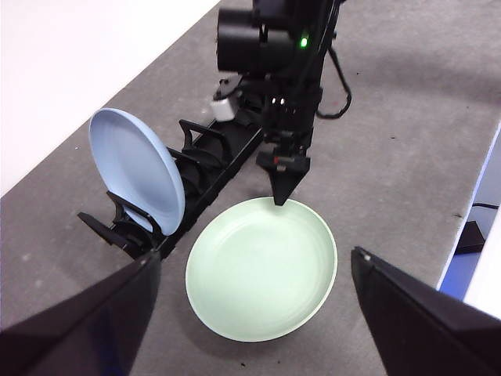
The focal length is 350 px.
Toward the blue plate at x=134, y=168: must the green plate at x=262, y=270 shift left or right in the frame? left
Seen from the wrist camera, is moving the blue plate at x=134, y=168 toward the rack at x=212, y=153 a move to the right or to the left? right
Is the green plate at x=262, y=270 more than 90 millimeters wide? Yes.
